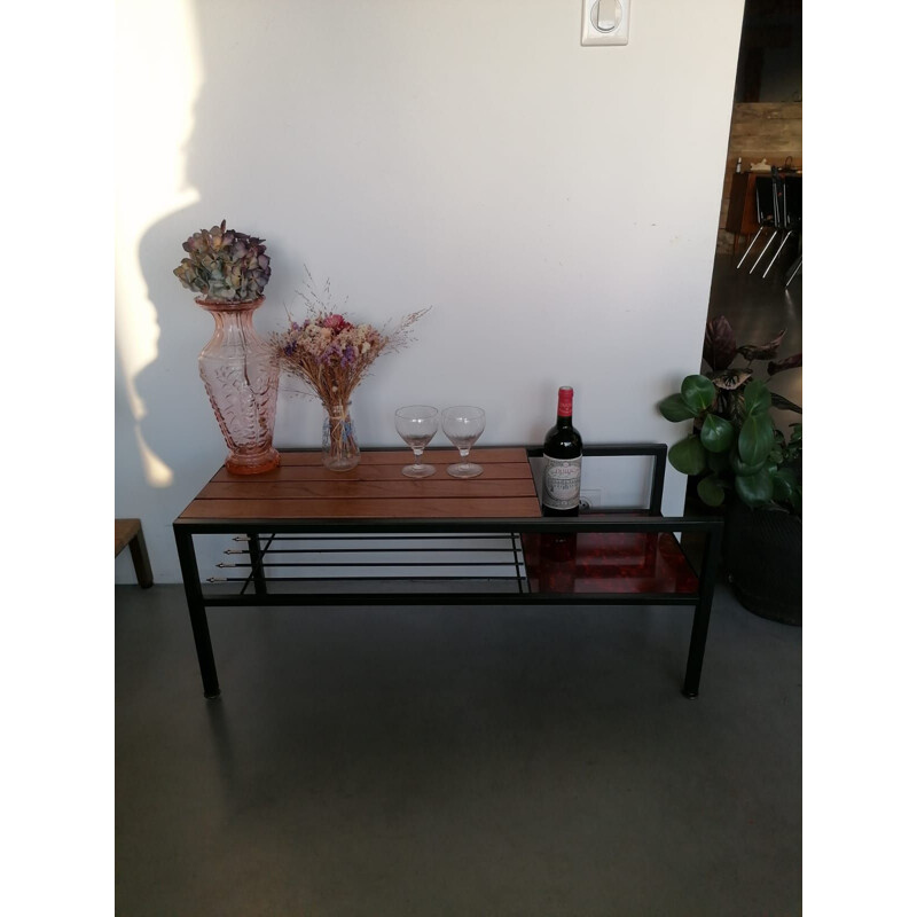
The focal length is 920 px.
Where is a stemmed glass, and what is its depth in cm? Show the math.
Pixel: (463, 437)
Opposite edges: (462, 405), (464, 477)
Span in the image = √((464 - 462)² + (477 - 405)²) = 72 px
True span ≈ 15.2 cm
Depth = focal length × true span / span in the image = 920 × 15.2 / 72 = 194.2 cm
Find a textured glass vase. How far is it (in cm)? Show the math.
Pixel: (241, 386)
Opposite edges: (227, 304), (255, 473)
Span in the image = √((255 - 227)² + (473 - 304)²) = 171 px
True span ≈ 35.9 cm
Depth = focal length × true span / span in the image = 920 × 35.9 / 171 = 193.1 cm
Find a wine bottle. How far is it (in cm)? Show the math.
Pixel: (562, 461)
Opposite edges: (559, 515), (566, 385)
Span in the image = √((566 - 559)² + (515 - 385)²) = 130 px
True span ≈ 27.3 cm
Depth = focal length × true span / span in the image = 920 × 27.3 / 130 = 193.2 cm
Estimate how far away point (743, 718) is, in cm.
181.9
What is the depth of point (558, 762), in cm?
172.8
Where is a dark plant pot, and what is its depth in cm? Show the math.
Pixel: (765, 562)
Opposite edges: (741, 501), (784, 622)
Span in the image = √((784 - 741)² + (622 - 501)²) = 128 px
True span ≈ 29.1 cm
Depth = focal length × true span / span in the image = 920 × 29.1 / 128 = 209.2 cm
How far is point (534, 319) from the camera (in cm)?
202.8
